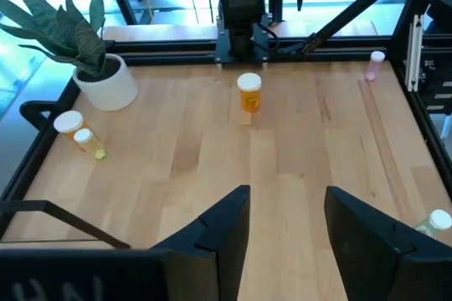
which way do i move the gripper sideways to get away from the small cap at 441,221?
left
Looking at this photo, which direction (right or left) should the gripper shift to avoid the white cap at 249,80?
right
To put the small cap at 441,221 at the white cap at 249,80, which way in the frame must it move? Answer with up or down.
up
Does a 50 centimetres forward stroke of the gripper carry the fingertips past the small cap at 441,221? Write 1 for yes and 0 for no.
1
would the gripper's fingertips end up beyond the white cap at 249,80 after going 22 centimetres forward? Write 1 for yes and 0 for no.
0
